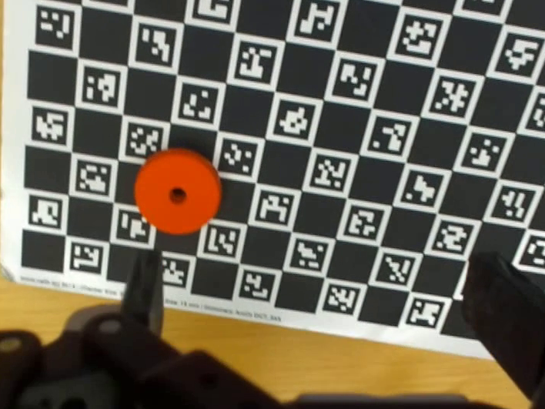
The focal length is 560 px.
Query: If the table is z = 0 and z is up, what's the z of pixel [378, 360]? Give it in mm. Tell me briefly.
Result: It's 0 millimeters up.
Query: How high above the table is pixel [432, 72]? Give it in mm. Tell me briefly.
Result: Its height is 15 millimeters.
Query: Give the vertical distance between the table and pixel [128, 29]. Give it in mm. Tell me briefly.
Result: Its height is 16 millimeters.
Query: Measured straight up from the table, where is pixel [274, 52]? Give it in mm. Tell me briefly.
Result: Its height is 15 millimeters.
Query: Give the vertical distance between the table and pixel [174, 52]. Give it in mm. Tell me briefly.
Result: It's 15 millimeters up.
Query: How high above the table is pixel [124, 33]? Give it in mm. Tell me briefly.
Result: It's 16 millimeters up.
